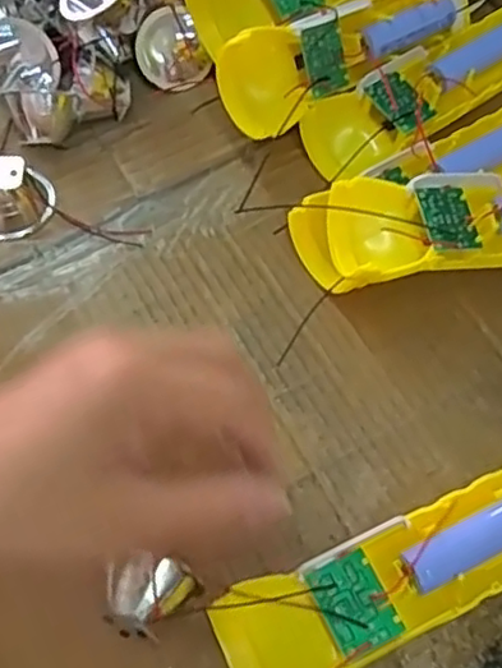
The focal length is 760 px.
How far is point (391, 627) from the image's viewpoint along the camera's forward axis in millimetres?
282

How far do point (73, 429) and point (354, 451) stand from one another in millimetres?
142

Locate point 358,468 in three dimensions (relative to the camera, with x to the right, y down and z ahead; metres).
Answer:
(0.048, 0.059, 0.336)

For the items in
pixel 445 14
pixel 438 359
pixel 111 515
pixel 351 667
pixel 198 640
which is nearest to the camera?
pixel 111 515

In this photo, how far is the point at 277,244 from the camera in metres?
0.387

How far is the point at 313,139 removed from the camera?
400 millimetres

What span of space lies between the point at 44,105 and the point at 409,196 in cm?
18.4

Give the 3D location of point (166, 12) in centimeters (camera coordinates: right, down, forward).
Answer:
(-4.3, -16.7, 39.7)

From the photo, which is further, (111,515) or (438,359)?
(438,359)

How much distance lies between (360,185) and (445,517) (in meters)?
0.148

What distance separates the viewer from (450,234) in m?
0.333

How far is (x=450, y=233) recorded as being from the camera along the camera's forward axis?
33.3cm

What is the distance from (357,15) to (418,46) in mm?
43

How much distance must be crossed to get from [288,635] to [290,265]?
0.579ft

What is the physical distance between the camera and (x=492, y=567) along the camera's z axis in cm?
29.7

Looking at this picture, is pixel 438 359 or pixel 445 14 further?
pixel 445 14

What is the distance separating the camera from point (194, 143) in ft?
1.332

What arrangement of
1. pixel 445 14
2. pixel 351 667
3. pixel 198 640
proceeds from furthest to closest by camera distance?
pixel 445 14 → pixel 198 640 → pixel 351 667

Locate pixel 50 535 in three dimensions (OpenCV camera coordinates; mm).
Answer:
(-61, 61, 238)

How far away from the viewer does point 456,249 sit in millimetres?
331

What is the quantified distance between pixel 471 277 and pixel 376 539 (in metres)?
0.137

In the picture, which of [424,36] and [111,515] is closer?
[111,515]

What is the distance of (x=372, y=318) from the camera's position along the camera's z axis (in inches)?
14.33
